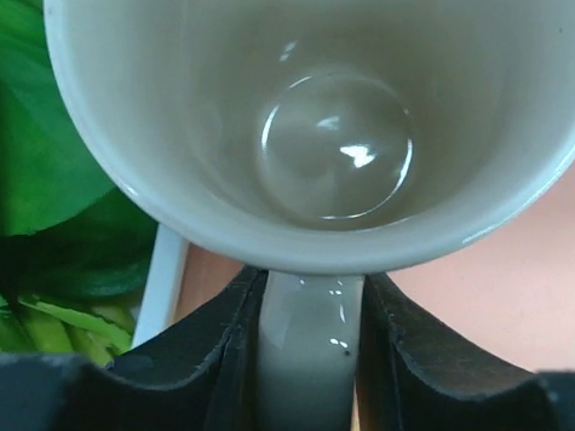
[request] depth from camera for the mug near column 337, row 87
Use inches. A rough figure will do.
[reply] About 7 in.
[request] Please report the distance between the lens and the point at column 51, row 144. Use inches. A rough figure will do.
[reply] About 6 in.
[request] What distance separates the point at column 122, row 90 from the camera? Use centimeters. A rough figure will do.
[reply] About 10 cm.
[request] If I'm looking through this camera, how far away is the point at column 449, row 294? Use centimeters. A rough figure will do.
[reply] About 21 cm.
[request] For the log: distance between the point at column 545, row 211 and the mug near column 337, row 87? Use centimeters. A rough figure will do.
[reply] About 11 cm.
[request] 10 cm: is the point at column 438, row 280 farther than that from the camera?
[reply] Yes.
